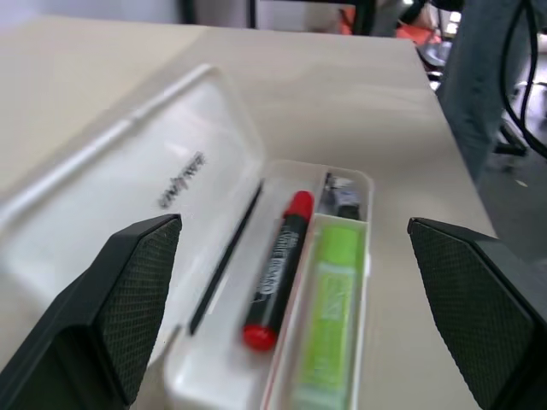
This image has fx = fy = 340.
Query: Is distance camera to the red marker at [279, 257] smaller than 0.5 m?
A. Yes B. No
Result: A
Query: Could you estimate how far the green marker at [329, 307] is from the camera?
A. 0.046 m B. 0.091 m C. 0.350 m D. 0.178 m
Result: D
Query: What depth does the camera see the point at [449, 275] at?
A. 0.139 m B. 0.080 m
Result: B
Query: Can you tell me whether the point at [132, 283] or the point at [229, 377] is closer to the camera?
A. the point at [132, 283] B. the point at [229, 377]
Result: A
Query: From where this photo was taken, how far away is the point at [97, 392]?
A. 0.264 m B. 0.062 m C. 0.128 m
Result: B
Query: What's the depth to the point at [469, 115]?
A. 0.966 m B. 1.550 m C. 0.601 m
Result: A
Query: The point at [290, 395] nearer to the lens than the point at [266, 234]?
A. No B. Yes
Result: B
